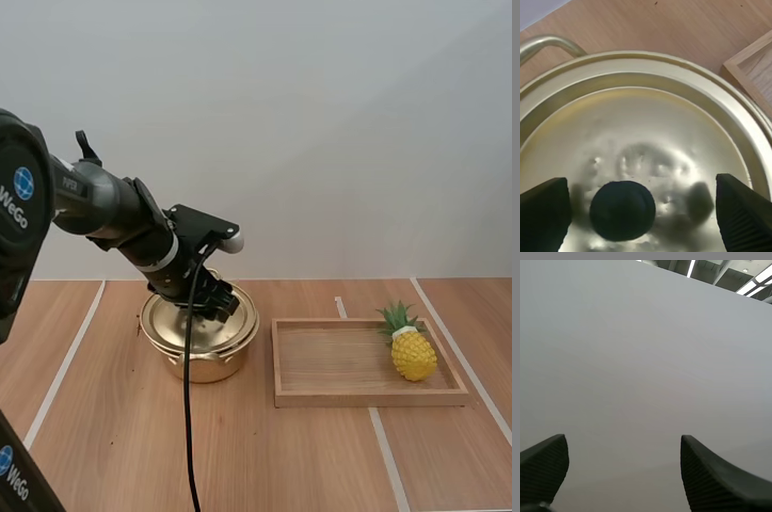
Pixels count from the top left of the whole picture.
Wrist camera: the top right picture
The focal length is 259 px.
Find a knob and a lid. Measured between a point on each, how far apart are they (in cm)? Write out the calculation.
Knob: pixel (622, 211), depth ~ 11.2 cm
Lid: pixel (655, 119), depth ~ 14.4 cm
Gap across the image ~ 4.3 cm
Depth gap = 14.4 - 11.2 = 3.2 cm
Straight-line distance = sqrt(gap across the image**2 + depth gap**2) = sqrt(4.3**2 + 3.2**2) = 5.4 cm
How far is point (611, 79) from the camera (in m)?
0.142
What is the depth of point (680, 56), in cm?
22.9
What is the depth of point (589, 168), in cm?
13.1
